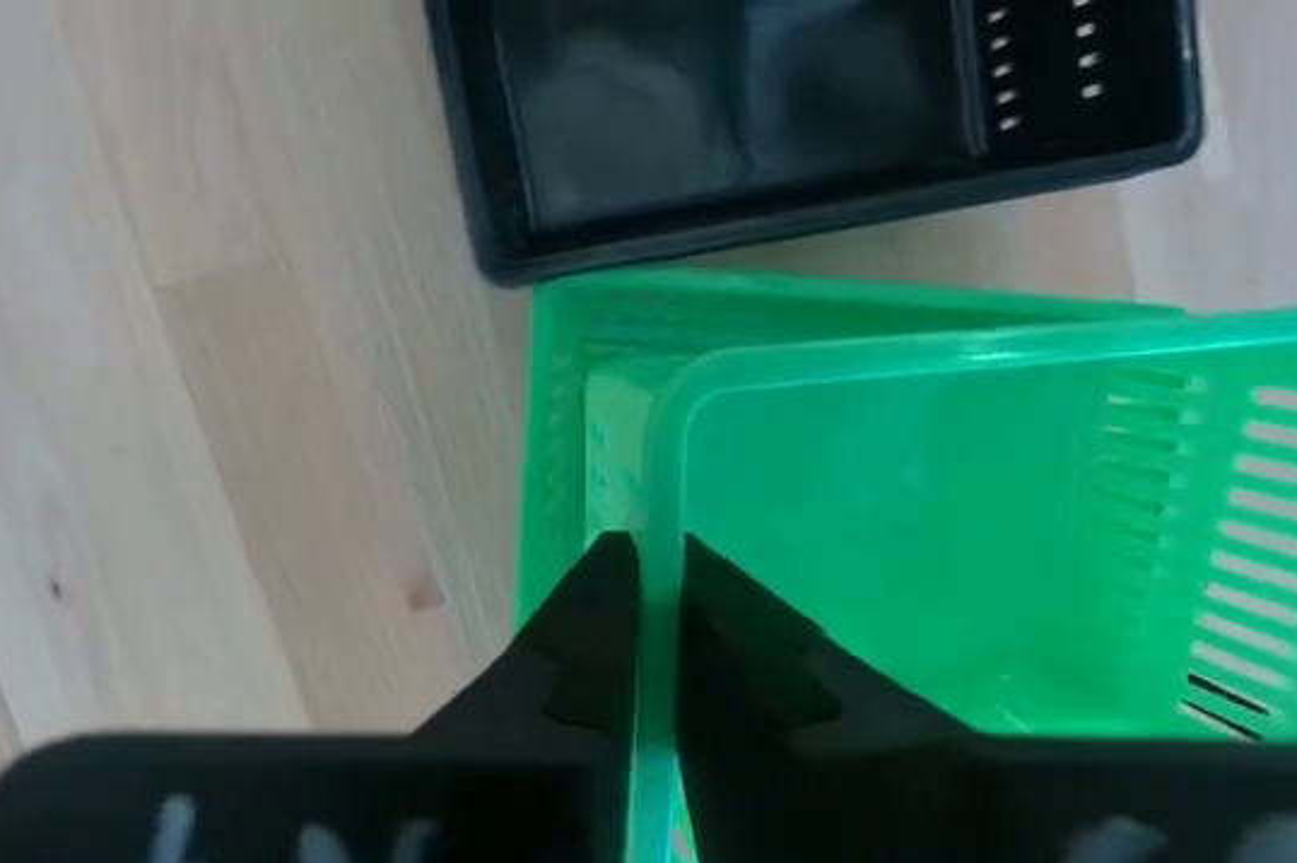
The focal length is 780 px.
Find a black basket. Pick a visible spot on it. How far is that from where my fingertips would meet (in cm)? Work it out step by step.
Where the fingertips would meet: at (646, 557), depth ≈ 10.9 cm
Black basket: at (676, 128), depth ≈ 22.2 cm
Ahead = object depth - fingertip depth = 22.2 - 10.9 = 11.3 cm
Right of the fingertips ≈ 2.0 cm
Down from the fingertips ≈ -10.3 cm
Total distance = √(ahead² + right² + down²) = √(11.3² + 2.0² + (-10.3)²) = 15.4 cm
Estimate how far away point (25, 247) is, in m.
0.240
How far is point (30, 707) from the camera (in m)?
0.253
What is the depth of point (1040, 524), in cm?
19.0
